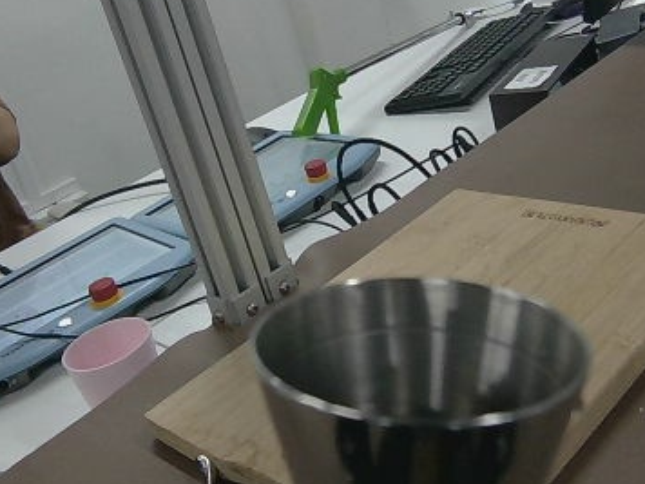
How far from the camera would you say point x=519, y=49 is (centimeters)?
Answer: Approximately 142.1 centimeters.
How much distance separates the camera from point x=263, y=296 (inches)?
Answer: Point x=263, y=296 sits about 25.0 inches away.
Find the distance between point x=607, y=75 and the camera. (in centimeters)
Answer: I'd estimate 92.2 centimeters.
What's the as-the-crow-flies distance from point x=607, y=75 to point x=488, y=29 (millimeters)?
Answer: My estimate is 665 millimeters.
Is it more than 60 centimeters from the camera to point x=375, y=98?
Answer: Yes.
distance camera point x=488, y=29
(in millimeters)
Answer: Point x=488, y=29 sits about 1553 millimeters away.
